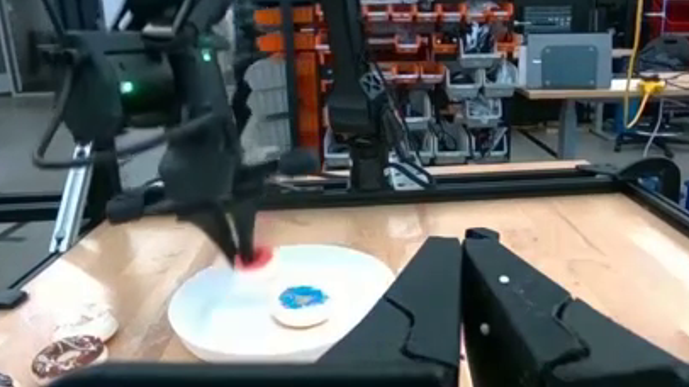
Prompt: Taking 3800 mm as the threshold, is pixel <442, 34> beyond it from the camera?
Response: No.

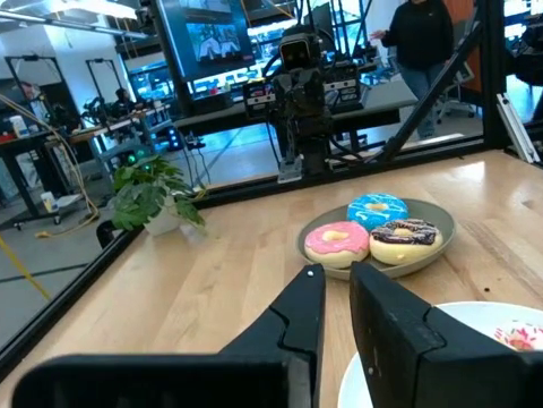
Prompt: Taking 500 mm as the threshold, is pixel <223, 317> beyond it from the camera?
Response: No.

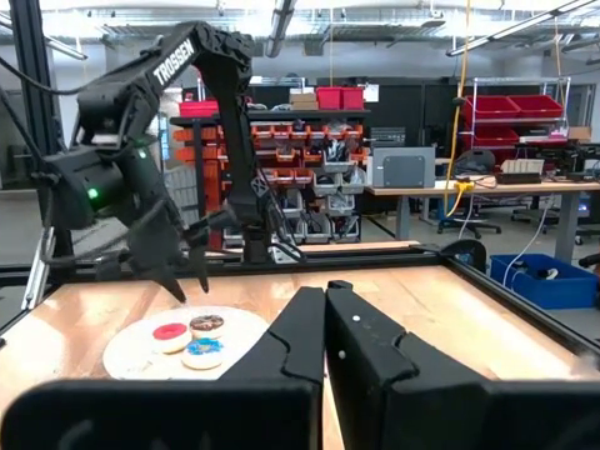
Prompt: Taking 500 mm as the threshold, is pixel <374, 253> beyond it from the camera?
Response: Yes.

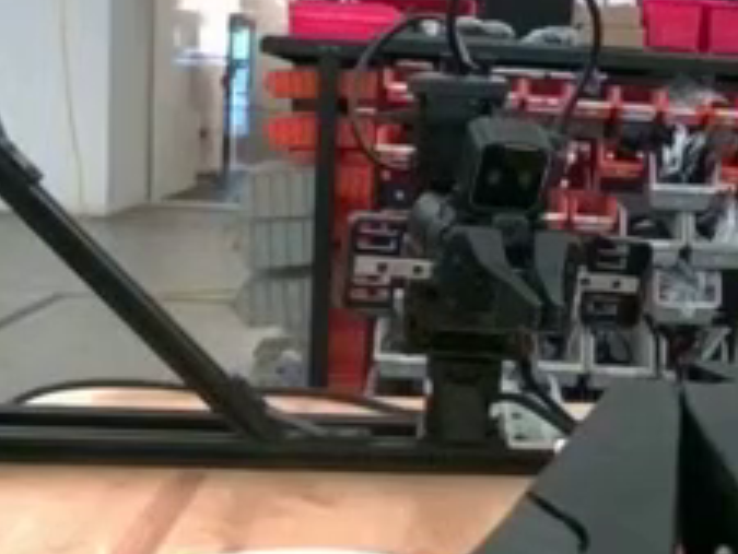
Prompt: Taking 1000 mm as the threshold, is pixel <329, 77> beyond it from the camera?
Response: Yes.

